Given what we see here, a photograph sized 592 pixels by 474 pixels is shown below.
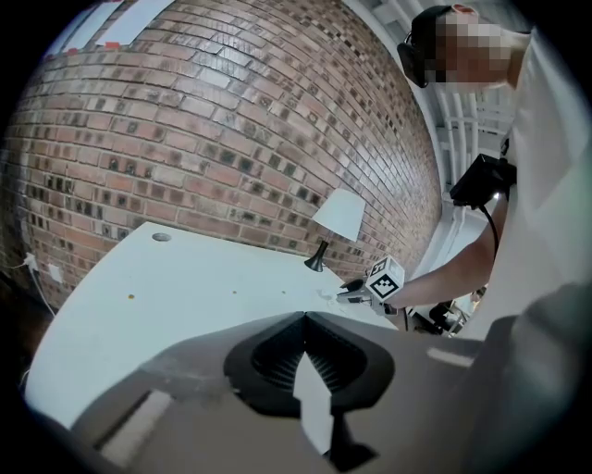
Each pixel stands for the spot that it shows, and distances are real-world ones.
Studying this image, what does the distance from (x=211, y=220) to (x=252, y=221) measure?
156 mm

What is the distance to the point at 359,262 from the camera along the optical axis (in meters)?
1.070

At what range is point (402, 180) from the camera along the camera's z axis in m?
0.958

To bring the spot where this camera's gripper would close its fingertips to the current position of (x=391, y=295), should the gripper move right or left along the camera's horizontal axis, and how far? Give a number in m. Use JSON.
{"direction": "right", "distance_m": 0.211}

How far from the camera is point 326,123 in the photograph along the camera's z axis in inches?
20.02

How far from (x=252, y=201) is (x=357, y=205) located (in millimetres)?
415

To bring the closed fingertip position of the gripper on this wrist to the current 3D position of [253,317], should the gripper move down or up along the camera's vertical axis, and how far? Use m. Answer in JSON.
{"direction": "down", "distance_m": 0.097}

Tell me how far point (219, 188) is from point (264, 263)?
31.0 cm

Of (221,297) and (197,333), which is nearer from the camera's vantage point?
(197,333)

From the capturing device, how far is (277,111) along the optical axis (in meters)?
0.407

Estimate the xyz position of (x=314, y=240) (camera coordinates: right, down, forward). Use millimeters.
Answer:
(72, -4, 741)

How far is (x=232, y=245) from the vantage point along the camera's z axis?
1.617 feet

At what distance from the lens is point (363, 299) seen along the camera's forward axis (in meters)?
0.345

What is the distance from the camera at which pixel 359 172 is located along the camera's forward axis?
2.320 feet

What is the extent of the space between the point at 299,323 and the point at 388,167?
3.629 ft

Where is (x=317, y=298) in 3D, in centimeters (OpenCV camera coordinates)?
(5.3, 17.7, 41.2)

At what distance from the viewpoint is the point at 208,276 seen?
0.291m

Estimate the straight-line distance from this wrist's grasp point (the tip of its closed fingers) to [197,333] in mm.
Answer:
194

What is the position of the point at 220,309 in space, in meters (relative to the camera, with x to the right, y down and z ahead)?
(-0.150, 0.129, 0.227)

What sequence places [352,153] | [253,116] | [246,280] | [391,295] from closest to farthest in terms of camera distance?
[391,295] < [246,280] < [253,116] < [352,153]

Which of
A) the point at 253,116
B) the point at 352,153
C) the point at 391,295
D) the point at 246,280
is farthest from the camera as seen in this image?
the point at 352,153

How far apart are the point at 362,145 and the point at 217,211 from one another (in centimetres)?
78.0

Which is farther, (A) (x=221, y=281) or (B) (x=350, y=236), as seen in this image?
(B) (x=350, y=236)

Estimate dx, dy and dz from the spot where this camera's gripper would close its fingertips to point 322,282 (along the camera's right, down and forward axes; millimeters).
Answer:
(77, 110, 421)

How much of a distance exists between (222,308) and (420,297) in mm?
440

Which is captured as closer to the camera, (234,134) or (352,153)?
(234,134)

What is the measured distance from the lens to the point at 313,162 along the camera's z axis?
0.562m
